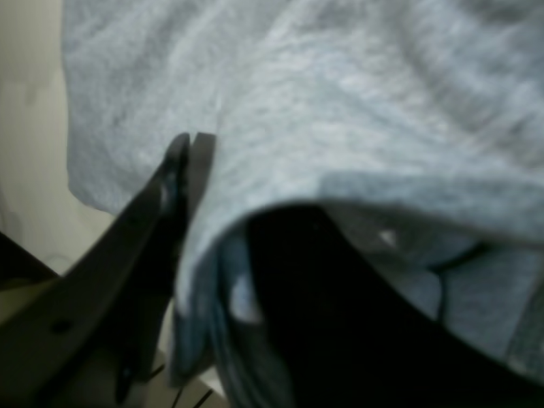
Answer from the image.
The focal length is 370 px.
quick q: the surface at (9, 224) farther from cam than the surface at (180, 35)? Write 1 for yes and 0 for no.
1
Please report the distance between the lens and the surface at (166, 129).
About 0.234 m
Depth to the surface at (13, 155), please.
About 0.371 m
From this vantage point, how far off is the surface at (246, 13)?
About 0.206 m
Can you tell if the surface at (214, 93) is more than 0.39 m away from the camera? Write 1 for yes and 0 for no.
0
